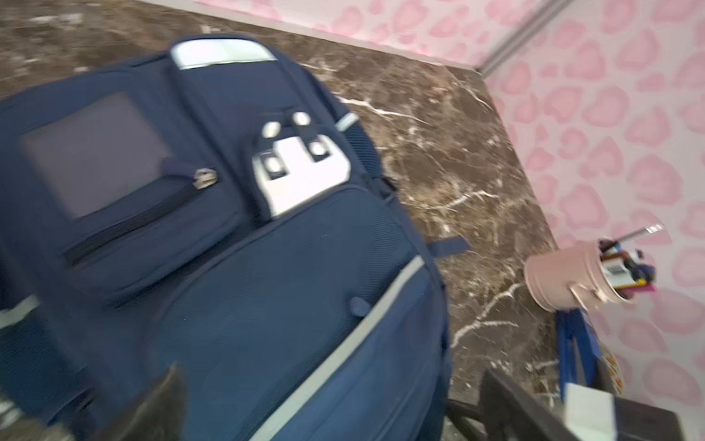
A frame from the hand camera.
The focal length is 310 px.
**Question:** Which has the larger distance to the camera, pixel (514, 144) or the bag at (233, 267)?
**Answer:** pixel (514, 144)

